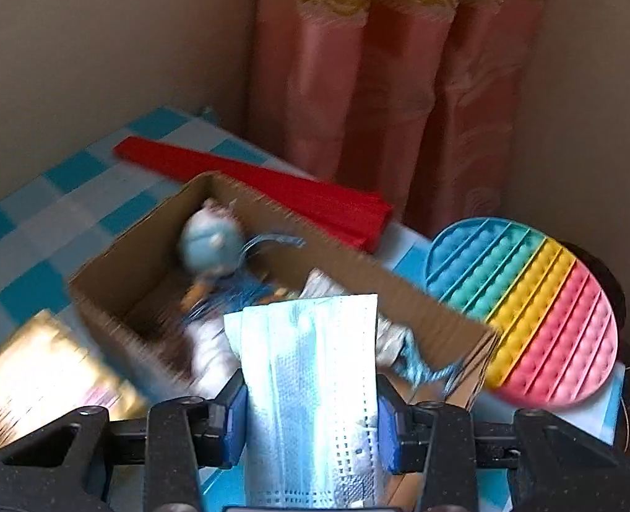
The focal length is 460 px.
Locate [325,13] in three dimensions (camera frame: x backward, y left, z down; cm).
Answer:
(-40.3, -1.0, -23.5)

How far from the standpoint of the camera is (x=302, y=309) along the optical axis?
0.464ft

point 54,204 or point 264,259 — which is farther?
point 54,204

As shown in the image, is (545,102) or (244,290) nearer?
(244,290)

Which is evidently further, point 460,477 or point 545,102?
point 545,102

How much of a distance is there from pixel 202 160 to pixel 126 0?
189mm

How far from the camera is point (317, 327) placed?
0.452 ft

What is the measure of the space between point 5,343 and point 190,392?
11.7 cm

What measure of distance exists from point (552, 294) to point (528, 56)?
662 millimetres

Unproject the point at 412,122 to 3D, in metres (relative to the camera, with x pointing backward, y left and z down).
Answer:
(-0.563, -0.124, -0.172)

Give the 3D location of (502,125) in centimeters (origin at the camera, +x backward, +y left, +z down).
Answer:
(-89.2, -39.5, -27.8)

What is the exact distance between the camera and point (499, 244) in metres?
0.41

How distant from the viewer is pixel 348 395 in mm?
127

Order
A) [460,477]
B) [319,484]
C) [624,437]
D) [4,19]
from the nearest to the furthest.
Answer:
[460,477]
[319,484]
[4,19]
[624,437]

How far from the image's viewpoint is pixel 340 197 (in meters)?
0.40

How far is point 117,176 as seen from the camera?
0.42 metres

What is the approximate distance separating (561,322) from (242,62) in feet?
1.67

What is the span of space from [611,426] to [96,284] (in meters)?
0.40

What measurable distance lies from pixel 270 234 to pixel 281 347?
193 mm

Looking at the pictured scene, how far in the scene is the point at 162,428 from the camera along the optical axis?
83 millimetres

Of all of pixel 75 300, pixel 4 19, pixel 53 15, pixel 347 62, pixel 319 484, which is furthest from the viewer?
pixel 347 62

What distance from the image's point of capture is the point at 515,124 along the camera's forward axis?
93.7 cm

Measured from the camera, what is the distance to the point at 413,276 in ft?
1.26
